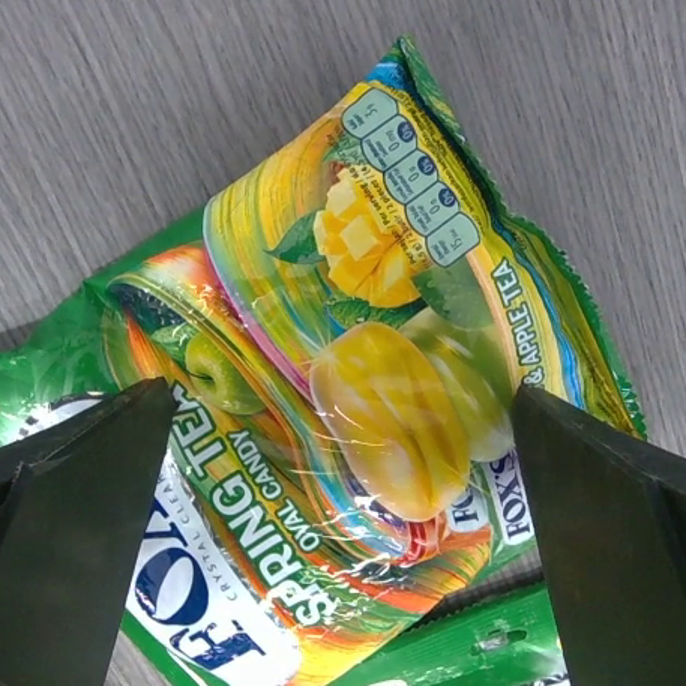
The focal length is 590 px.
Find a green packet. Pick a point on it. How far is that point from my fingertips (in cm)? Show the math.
Where the fingertips would meet: at (338, 395), depth ≈ 14.9 cm
Green packet: at (344, 324), depth ≈ 12.8 cm
Ahead = object depth - fingertip depth = 12.8 - 14.9 = -2.1 cm
Right of the fingertips ≈ 0.2 cm
Down from the fingertips ≈ -1.8 cm
Total distance = sqrt(ahead^2 + right^2 + down^2) = sqrt((-2.1)^2 + 0.2^2 + (-1.8)^2) = 2.8 cm
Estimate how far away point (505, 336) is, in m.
0.128
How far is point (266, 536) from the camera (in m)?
0.138
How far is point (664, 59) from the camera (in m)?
0.154
